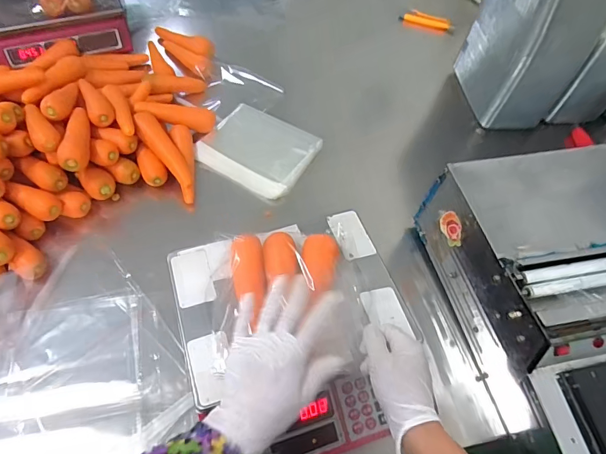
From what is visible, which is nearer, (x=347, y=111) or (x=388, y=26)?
(x=388, y=26)

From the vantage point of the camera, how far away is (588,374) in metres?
0.528

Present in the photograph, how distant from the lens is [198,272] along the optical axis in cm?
54.4

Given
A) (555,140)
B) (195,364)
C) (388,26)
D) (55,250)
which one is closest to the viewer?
(195,364)

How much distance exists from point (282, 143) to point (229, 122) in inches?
5.30

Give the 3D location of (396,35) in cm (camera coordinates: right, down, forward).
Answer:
(32.4, -67.8, 146.1)

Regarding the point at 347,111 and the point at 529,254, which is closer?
the point at 529,254

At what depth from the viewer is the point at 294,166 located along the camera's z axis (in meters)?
0.790

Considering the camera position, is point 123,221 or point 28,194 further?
point 123,221

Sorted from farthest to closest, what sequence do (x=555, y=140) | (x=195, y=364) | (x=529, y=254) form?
(x=555, y=140) → (x=529, y=254) → (x=195, y=364)

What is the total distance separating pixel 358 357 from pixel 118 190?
0.552m

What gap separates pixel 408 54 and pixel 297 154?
0.897 metres

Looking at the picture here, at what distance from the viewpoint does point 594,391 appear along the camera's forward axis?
52.1cm

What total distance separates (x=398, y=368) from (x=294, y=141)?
51.5 centimetres

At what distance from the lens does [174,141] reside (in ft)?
2.560

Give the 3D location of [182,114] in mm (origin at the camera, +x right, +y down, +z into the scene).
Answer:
(-249, -233, 810)

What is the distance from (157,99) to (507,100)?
0.744m

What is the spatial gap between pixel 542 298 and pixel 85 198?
0.727m

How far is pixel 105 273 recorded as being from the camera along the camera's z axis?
64.9 centimetres

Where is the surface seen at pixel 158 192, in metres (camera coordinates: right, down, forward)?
(-0.297, -0.071, 0.796)

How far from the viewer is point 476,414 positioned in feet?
1.936

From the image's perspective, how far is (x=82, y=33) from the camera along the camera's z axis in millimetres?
902

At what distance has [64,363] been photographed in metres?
0.564
